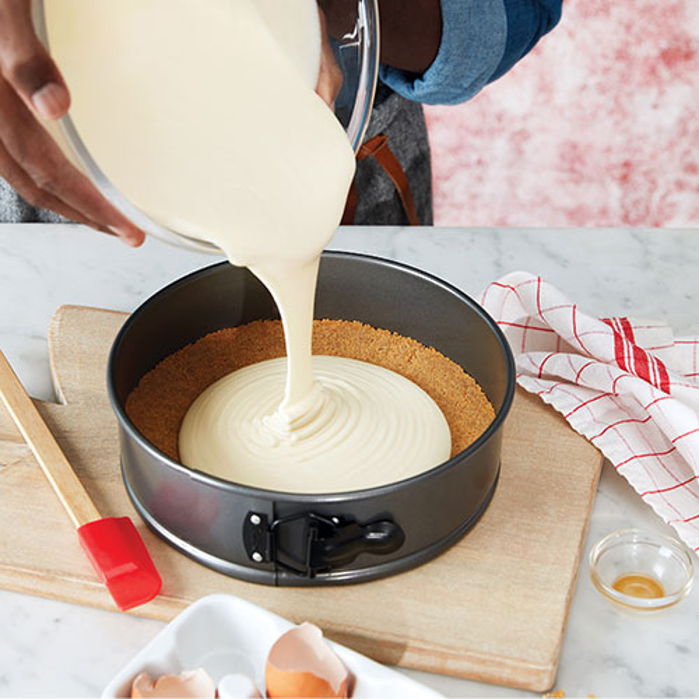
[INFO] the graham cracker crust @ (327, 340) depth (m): 1.020
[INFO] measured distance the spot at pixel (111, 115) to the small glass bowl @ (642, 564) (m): 0.395
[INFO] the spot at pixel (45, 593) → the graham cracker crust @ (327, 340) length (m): 0.277
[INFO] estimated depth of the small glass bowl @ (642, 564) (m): 0.863
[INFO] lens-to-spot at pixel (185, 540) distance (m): 0.853
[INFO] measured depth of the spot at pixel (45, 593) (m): 0.843
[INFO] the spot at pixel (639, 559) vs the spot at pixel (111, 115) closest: spot at pixel (111, 115)
